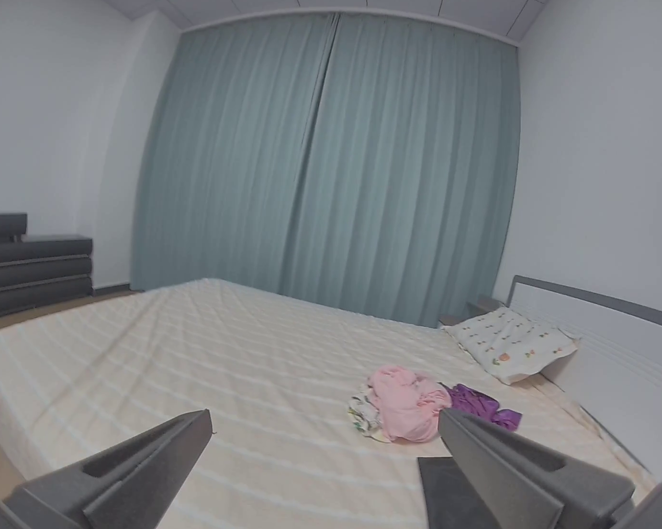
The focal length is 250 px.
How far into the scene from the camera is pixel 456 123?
65.79 inches

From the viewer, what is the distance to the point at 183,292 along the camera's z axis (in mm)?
1209

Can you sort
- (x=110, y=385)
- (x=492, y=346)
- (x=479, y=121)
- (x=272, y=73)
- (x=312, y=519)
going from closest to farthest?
1. (x=312, y=519)
2. (x=110, y=385)
3. (x=492, y=346)
4. (x=479, y=121)
5. (x=272, y=73)

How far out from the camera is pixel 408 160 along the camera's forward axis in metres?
1.74

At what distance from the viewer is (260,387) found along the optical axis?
58.6 cm

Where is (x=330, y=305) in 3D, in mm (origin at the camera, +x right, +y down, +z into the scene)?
(-6, 310, 1870)

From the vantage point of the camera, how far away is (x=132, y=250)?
213.3 cm

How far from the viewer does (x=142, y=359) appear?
549 millimetres

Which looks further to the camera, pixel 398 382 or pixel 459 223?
pixel 459 223

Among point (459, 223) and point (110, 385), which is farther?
point (459, 223)

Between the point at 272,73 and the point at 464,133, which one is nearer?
the point at 464,133

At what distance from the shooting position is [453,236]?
5.713 feet

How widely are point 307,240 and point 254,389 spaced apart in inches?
54.76

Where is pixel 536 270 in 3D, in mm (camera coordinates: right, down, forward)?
(1192, 3, 1205)

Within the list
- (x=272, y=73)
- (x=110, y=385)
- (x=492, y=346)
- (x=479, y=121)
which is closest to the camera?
(x=110, y=385)

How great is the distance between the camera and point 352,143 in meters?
1.78

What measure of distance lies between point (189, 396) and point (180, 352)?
0.22 meters

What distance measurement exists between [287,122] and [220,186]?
0.76 m

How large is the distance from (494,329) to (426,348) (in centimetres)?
42.9

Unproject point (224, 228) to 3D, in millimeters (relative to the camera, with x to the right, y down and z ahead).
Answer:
(-875, -308, 1963)

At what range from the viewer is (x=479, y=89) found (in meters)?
1.61

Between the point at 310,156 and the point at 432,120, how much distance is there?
0.97m

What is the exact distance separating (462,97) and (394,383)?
2131mm
